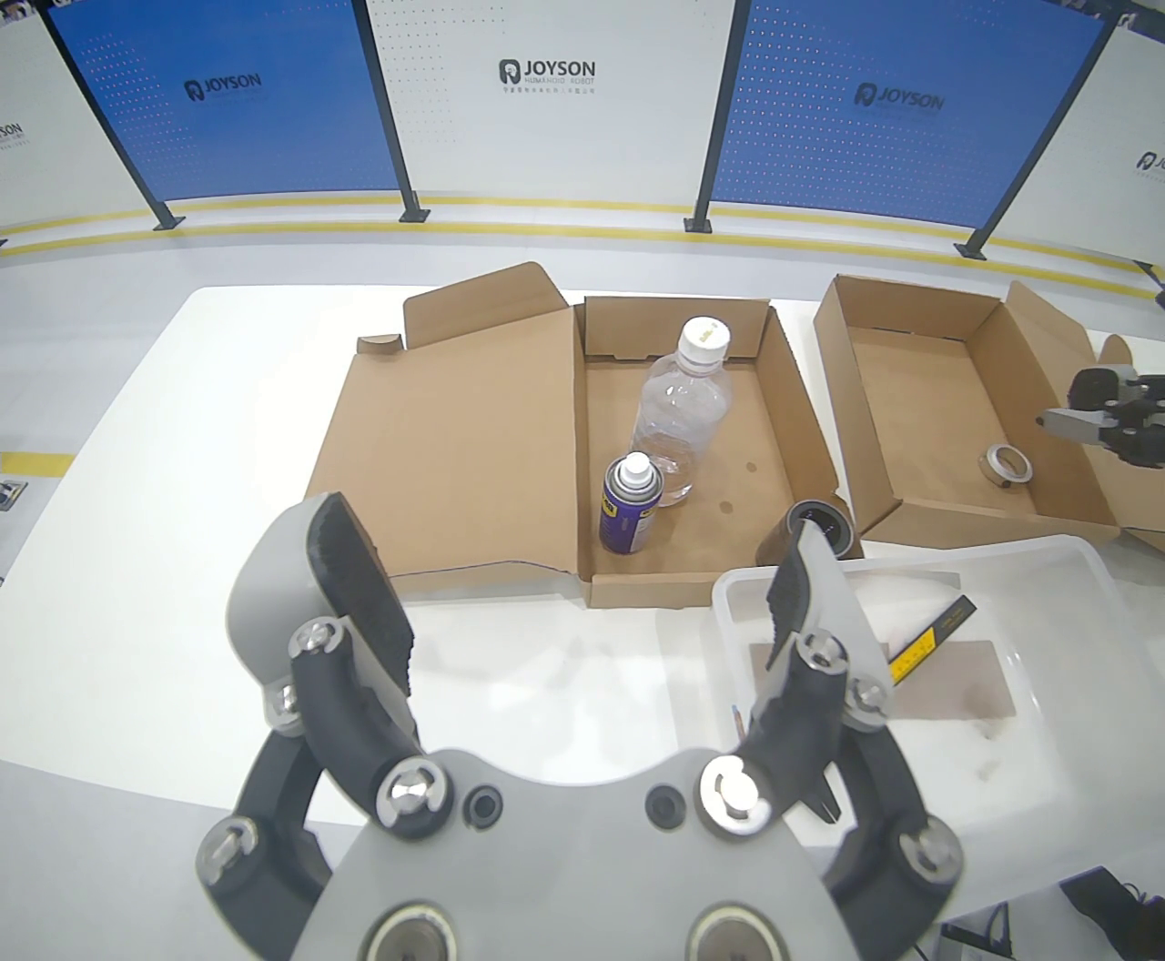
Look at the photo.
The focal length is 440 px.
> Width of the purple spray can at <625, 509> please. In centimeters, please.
~4.2 centimetres
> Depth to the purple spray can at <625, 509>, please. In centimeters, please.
~32.5 centimetres
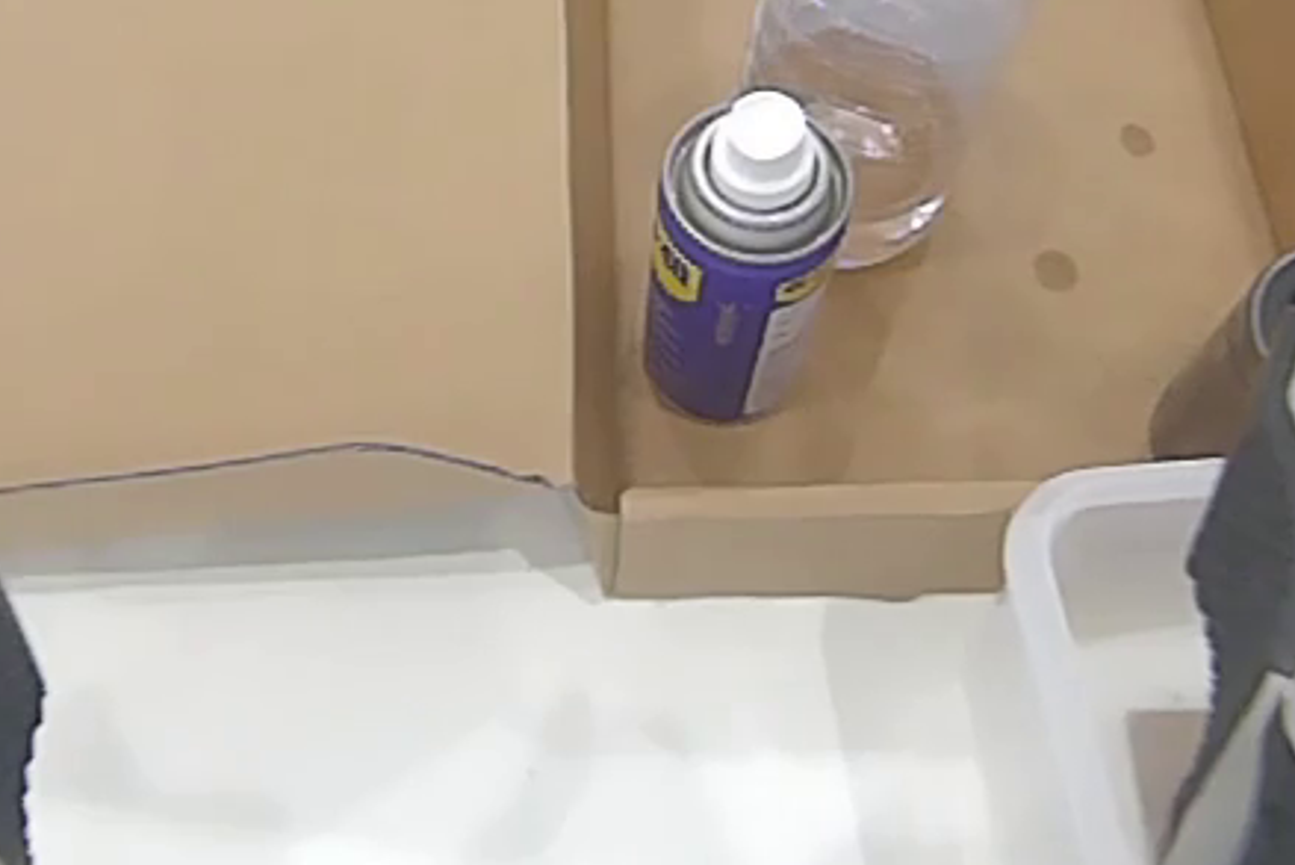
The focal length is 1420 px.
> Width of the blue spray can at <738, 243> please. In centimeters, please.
~4.1 centimetres
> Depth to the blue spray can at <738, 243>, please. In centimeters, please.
~31.6 centimetres
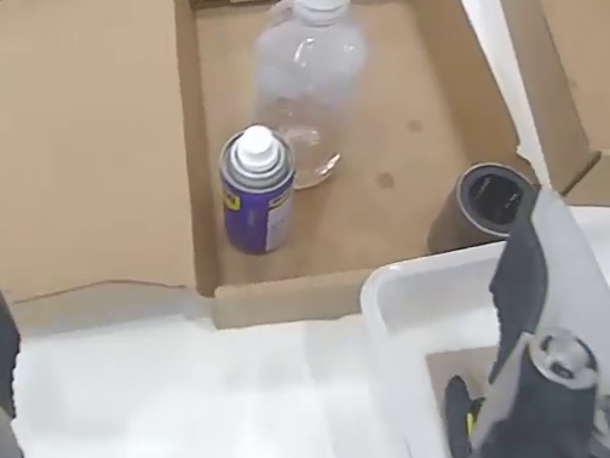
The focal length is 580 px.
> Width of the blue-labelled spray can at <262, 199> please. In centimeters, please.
~4.1 centimetres
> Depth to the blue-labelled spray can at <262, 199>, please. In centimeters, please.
~33.8 centimetres
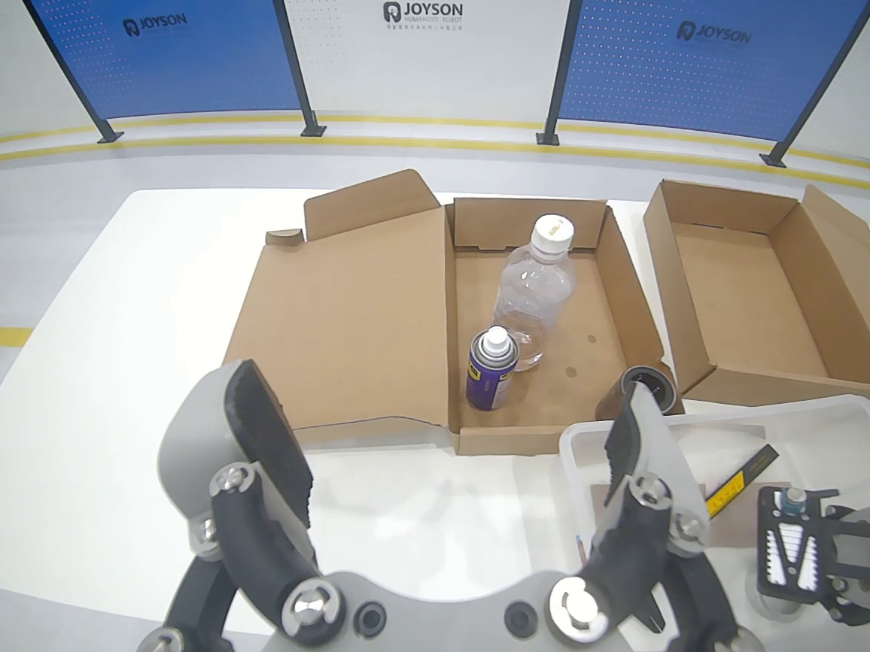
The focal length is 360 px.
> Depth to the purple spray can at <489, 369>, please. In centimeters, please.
~31.9 centimetres
